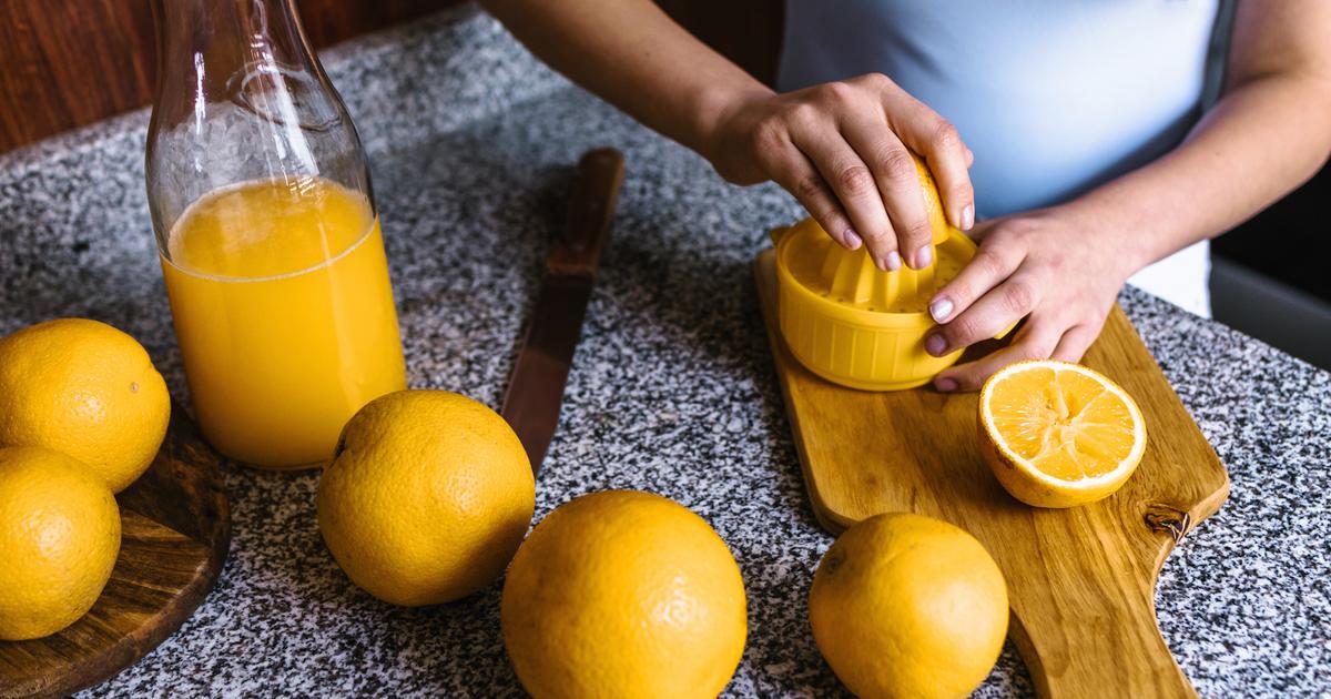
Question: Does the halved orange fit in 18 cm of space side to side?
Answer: yes

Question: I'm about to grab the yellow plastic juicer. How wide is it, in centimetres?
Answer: about 11.2 cm

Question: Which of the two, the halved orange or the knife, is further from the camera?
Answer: the knife

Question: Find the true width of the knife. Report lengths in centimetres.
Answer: about 2.7 cm

